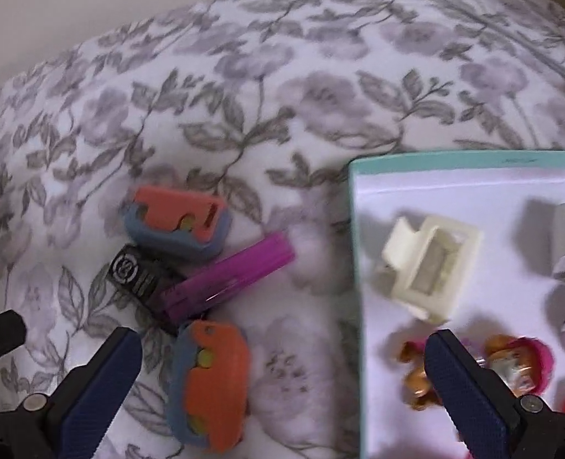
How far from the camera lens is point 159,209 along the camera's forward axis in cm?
21.3

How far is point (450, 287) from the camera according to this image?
14.8cm

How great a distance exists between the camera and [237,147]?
0.25 m

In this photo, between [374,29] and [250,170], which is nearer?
[250,170]

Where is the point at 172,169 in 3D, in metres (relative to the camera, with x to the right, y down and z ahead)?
(-0.084, -0.046, 0.249)

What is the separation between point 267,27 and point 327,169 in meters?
0.19

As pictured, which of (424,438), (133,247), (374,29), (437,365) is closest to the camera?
(437,365)

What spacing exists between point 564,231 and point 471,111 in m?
0.12

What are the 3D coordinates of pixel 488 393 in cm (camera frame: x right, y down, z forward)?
(5.3, 4.2, 6.8)

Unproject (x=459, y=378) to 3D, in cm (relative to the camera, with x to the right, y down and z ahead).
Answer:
(5.0, 4.2, 8.1)

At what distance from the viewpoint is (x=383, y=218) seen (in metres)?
0.20

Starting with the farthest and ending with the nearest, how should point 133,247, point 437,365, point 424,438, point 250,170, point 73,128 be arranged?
point 73,128 → point 250,170 → point 133,247 → point 424,438 → point 437,365

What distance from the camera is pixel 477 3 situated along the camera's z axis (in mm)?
282

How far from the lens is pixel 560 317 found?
5.97 inches

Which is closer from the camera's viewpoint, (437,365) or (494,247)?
(437,365)

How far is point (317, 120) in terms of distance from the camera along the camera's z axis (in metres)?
0.24

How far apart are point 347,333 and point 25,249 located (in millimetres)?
287

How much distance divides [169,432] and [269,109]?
0.783 feet

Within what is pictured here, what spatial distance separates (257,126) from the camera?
0.820 feet

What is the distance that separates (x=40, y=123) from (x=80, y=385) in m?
0.39

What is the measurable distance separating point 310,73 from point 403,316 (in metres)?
0.20

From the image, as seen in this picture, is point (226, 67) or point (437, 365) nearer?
point (437, 365)

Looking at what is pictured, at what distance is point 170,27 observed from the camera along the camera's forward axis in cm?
34.5
